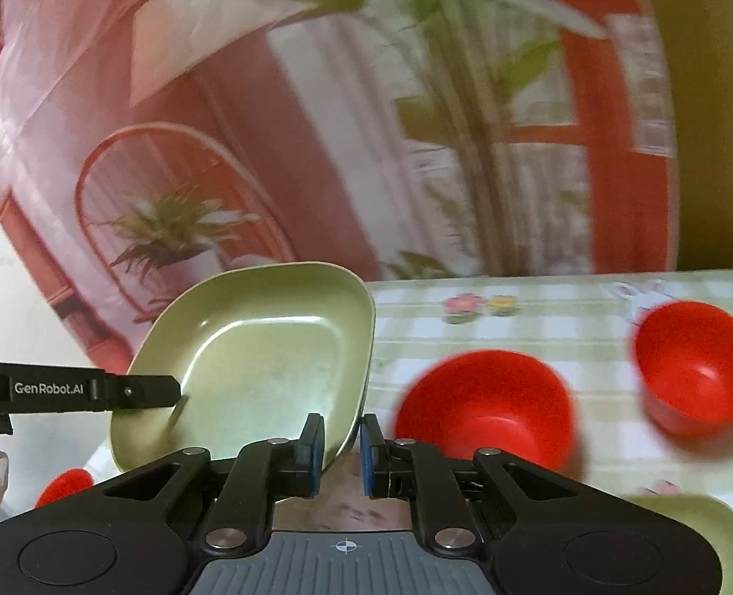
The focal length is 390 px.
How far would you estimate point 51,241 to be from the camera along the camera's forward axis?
0.652 m

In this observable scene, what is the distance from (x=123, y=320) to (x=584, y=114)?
920 mm

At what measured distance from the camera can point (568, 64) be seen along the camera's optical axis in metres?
0.296

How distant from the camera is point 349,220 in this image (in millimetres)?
510

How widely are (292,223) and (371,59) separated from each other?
25.8cm

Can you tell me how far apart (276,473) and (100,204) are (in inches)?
27.20

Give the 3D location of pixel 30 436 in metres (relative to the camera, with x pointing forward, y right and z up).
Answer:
(0.743, -0.947, -0.369)

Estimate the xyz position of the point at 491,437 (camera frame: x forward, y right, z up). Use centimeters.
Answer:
(25.8, 9.1, -9.9)

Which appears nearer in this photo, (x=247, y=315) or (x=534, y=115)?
(x=247, y=315)

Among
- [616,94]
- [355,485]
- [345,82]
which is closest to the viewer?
[355,485]

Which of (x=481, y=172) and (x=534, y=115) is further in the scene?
(x=481, y=172)

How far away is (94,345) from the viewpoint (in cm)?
85.6

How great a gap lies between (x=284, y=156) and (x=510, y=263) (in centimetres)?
31.4

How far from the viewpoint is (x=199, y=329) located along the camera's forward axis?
225mm

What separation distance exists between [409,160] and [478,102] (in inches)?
4.26

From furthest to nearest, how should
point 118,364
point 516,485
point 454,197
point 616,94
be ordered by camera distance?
point 118,364 → point 454,197 → point 616,94 → point 516,485

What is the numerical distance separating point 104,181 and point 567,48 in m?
0.677

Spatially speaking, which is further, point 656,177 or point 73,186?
point 73,186

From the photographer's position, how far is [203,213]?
1.811 ft

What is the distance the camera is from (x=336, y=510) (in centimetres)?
24.8

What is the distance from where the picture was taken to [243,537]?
5.1 centimetres

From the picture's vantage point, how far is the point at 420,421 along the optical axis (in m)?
0.260

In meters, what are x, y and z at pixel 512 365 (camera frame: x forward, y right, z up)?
(0.257, 0.103, -0.046)
